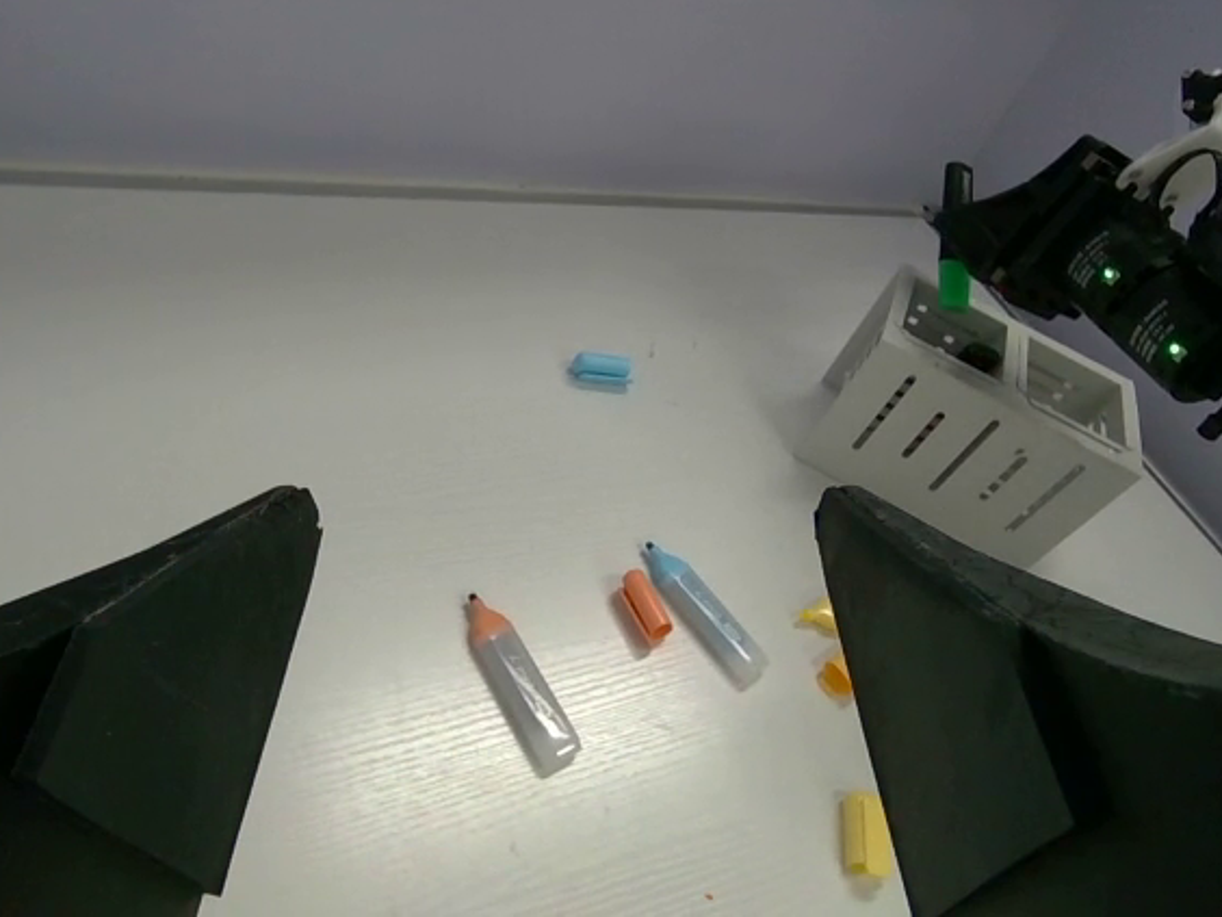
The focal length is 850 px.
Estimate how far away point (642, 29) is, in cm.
71.0
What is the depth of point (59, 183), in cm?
60.1
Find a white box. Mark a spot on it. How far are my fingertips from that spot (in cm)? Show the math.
Where the fingertips would meet: at (564, 501), depth ≈ 14.9 cm
White box: at (939, 445), depth ≈ 57.9 cm
Ahead = object depth - fingertip depth = 57.9 - 14.9 = 43.0 cm
Right of the fingertips ≈ 24.0 cm
Down from the fingertips ≈ 0.9 cm
Distance = sqrt(ahead^2 + right^2 + down^2) = sqrt(43.0^2 + 24.0^2 + 0.9^2) = 49.3 cm
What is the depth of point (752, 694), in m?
0.490
